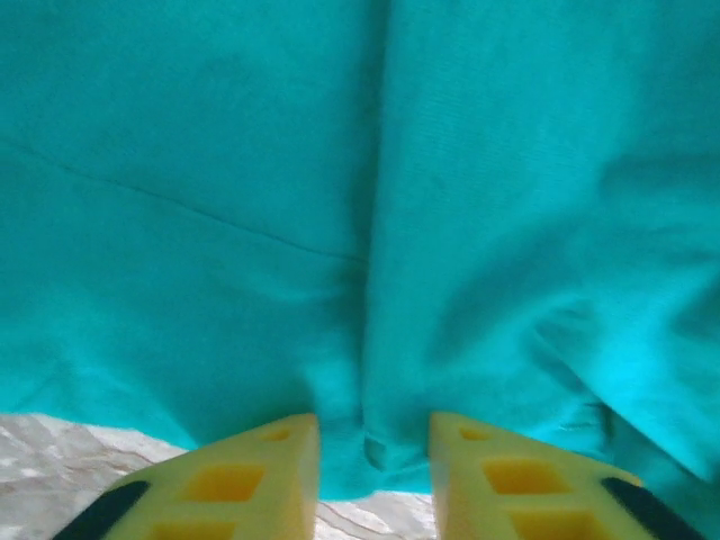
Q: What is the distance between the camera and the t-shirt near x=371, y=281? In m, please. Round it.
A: Around 0.08 metres.
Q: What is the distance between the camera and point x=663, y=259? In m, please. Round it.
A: Around 0.08 metres.
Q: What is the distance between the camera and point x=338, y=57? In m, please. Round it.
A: Around 0.07 metres.
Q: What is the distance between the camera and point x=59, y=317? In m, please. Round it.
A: Around 0.08 metres.
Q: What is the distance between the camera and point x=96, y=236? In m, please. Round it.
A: Around 0.07 metres.
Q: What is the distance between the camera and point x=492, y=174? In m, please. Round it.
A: Around 0.07 metres.
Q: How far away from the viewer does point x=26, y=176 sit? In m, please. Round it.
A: Around 0.07 metres.
